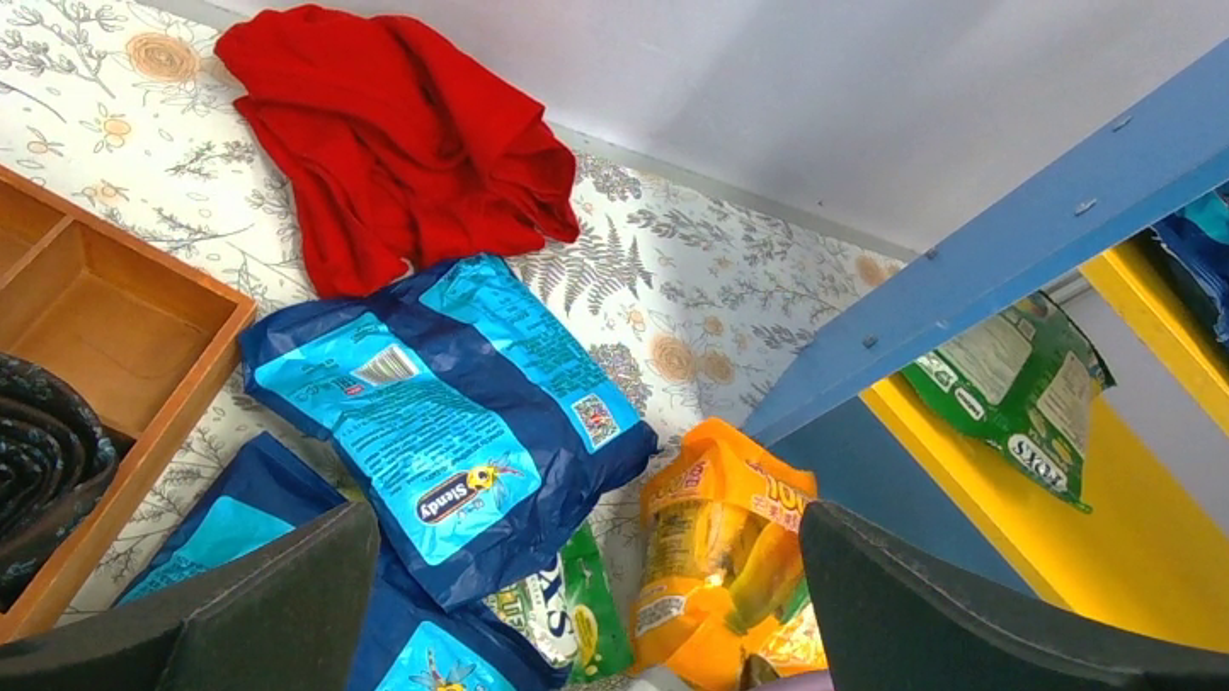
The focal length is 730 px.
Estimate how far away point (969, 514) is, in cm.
42.6
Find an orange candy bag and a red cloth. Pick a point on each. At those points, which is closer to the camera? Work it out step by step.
Orange candy bag: pixel (722, 605), depth ≈ 39.3 cm
Red cloth: pixel (421, 157), depth ≈ 45.5 cm
Compare the depths: 39.3 < 45.5
Closer to the camera: orange candy bag
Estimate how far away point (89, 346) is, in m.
0.36
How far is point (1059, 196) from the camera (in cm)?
39.0
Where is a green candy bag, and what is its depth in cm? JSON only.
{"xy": [1011, 382], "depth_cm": 44.0}
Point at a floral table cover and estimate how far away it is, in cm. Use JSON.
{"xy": [80, 89], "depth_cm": 41.9}
